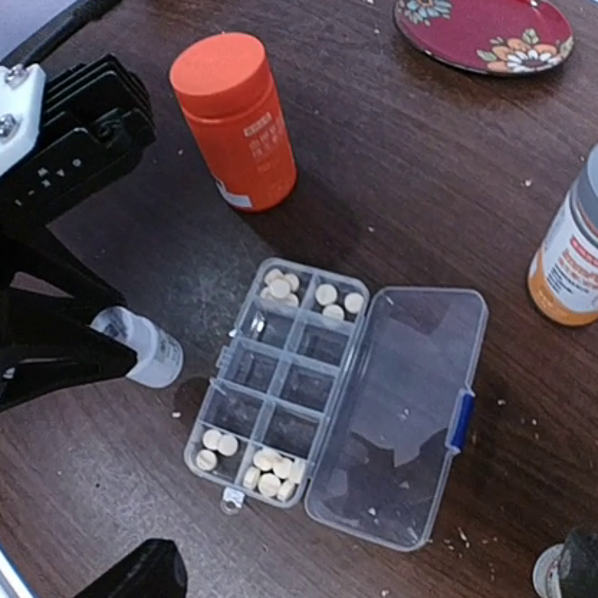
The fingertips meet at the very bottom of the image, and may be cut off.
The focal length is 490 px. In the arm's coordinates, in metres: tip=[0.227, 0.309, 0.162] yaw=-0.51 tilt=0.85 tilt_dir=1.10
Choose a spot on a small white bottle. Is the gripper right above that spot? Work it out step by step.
Small white bottle: at (161, 357)
Going straight down, the gripper lands at: (384, 544)
Offset right in the image ≈ -0.106 m
Offset up in the image ≈ 0.084 m
Image right, in the arm's axes = (cos(yaw), sin(yaw)) = (cos(-0.51), sin(-0.51)) = (0.873, -0.488)
Image up, in the arm's axes = (-sin(yaw), cos(yaw)) = (0.488, 0.873)
Move = offset right · image right + offset up · image up = -0.106 · (0.873, -0.488) + 0.084 · (0.488, 0.873) = (-0.052, 0.125) m
Target = tip + move = (0.227, 0.309) + (-0.052, 0.125) = (0.175, 0.434) m
Distance to move = √((-0.052)² + 0.125²) = 0.135 m
Lined up (within 0.02 m)? 0.135 ≥ 0.02, so no
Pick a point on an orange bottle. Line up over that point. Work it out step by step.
Orange bottle: at (222, 79)
Going straight down, the gripper lands at: (384, 544)
Offset right in the image ≈ -0.072 m
Offset up in the image ≈ 0.205 m
Image right, in the arm's axes = (cos(yaw), sin(yaw)) = (cos(-0.51), sin(-0.51)) = (0.873, -0.488)
Image up, in the arm's axes = (-sin(yaw), cos(yaw)) = (0.488, 0.873)
Move = offset right · image right + offset up · image up = -0.072 · (0.873, -0.488) + 0.205 · (0.488, 0.873) = (0.037, 0.214) m
Target = tip + move = (0.227, 0.309) + (0.037, 0.214) = (0.264, 0.523) m
Distance to move = √(0.037² + 0.214²) = 0.217 m
Lined up before moving (within 0.02 m)? 0.217 ≥ 0.02, so no
